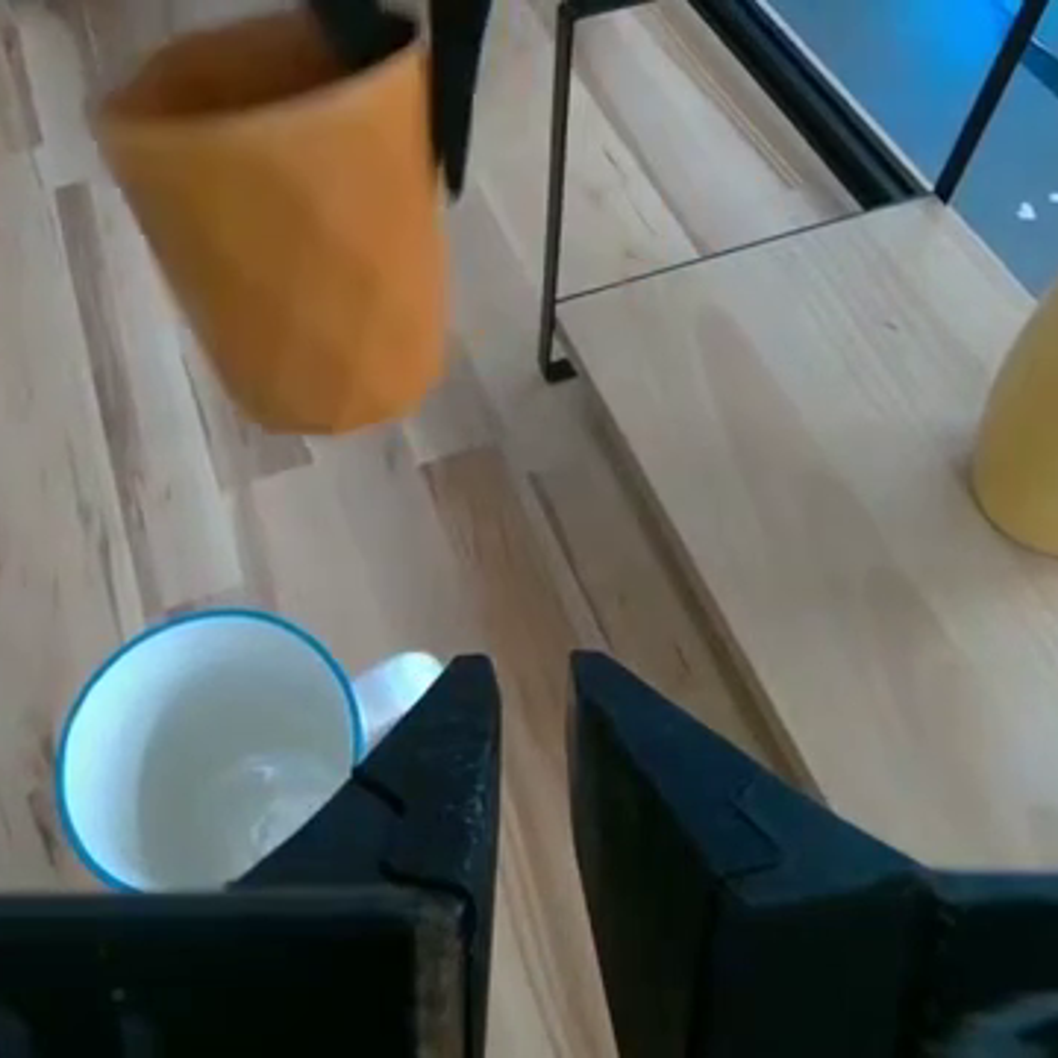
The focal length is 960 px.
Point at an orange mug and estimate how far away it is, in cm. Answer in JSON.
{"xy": [265, 145], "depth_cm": 21.7}
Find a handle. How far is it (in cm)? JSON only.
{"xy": [389, 689], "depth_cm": 28.2}
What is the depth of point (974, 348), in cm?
39.9
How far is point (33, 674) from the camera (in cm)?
38.9
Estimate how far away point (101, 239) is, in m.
0.512
